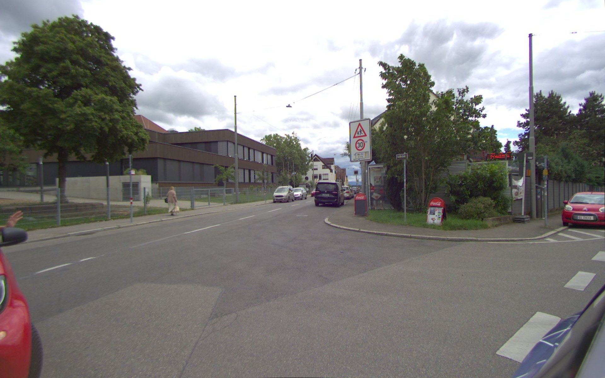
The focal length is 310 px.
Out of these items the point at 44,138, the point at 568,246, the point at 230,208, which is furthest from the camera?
the point at 230,208

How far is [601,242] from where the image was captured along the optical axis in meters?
8.86

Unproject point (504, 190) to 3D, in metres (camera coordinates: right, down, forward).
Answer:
(9.65, 0.23, 14.69)

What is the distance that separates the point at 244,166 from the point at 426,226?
45331mm

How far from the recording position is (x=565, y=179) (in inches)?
874

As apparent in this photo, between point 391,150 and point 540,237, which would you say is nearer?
point 540,237

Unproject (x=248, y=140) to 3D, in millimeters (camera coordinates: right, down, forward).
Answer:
(-9019, -7744, 56517)

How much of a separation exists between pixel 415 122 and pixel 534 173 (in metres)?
8.19

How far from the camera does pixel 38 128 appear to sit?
15.5 m

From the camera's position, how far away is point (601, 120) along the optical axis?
111 ft

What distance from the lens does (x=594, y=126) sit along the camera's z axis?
1402 inches

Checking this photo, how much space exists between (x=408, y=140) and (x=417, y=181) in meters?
1.86

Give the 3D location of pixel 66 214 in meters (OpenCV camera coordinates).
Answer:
(-11.52, 1.41, 15.57)

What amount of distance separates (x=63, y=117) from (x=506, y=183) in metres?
20.5

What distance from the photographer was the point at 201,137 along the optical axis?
159 feet

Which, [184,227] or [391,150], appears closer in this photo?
[184,227]

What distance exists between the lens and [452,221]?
11960mm

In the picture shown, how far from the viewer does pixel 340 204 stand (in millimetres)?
24062

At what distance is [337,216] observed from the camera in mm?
14692

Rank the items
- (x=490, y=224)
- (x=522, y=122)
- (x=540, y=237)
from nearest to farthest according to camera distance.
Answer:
1. (x=540, y=237)
2. (x=490, y=224)
3. (x=522, y=122)

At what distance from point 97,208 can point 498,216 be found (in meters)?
21.1

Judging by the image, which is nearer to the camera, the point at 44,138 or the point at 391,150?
the point at 391,150

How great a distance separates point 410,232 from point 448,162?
4.54m
